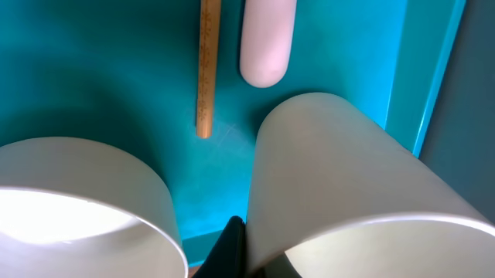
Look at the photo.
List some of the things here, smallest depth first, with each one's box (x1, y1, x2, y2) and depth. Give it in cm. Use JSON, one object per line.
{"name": "white cup", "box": [247, 93, 495, 278], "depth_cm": 6.5}
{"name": "wooden stick", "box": [196, 0, 221, 138], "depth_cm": 10.7}
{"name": "blue plastic tray", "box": [0, 0, 464, 263], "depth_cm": 10.8}
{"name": "white cup", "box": [0, 137, 188, 278], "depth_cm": 14.4}

